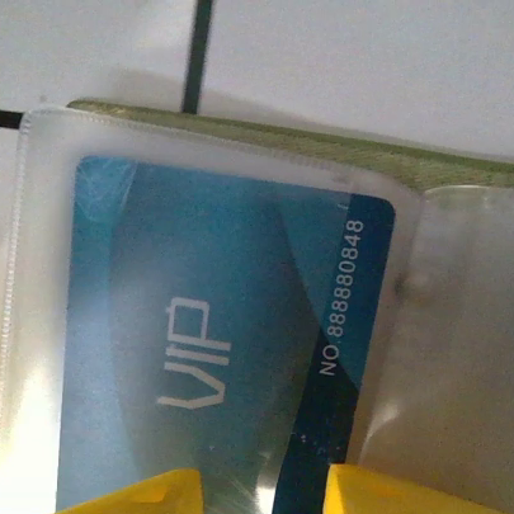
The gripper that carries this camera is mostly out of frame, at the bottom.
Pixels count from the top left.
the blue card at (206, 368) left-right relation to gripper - Left
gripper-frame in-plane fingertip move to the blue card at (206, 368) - 1.1 centimeters to the left, 2.2 centimeters up
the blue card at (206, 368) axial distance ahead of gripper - 0.9 centimeters
